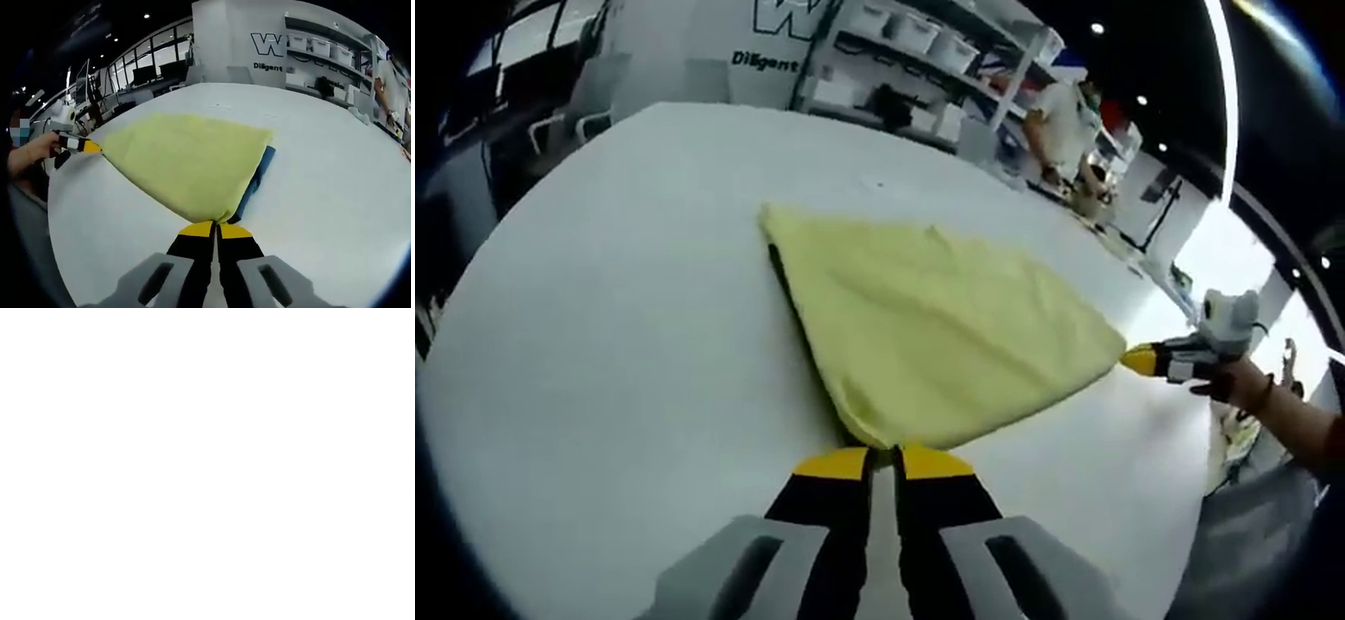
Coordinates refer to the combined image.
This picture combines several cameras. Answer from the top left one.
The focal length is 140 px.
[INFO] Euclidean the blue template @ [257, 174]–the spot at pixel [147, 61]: 4866 mm.
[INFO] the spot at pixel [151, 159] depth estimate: 210 mm.
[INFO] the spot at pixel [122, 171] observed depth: 195 mm.
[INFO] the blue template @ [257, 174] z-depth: 166 mm.
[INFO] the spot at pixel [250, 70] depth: 2006 mm.
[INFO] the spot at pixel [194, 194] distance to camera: 149 mm.
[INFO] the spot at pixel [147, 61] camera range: 3094 mm.
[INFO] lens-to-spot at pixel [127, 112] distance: 547 mm.
